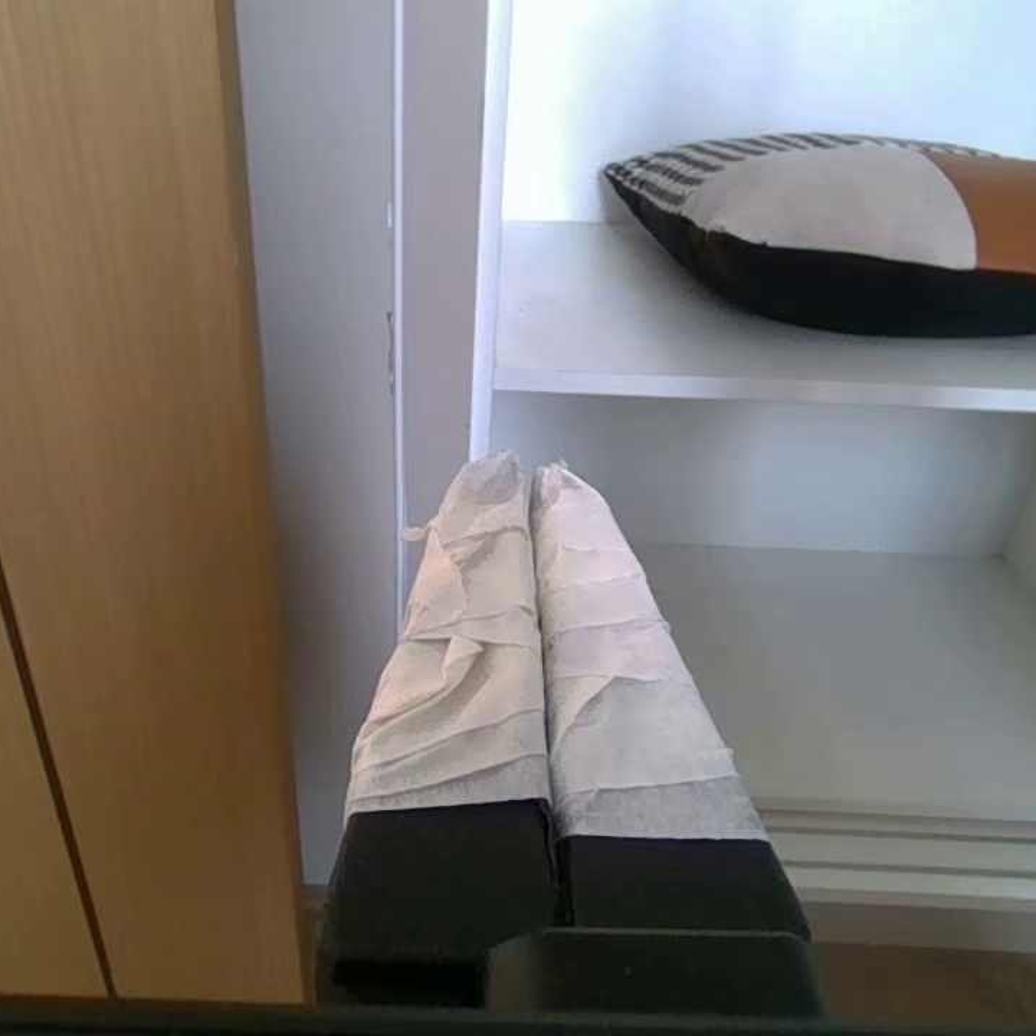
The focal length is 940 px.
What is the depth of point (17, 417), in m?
0.583
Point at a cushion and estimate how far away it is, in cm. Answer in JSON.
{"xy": [924, 230], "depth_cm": 69.5}
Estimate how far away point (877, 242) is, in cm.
69.4
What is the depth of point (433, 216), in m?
0.610
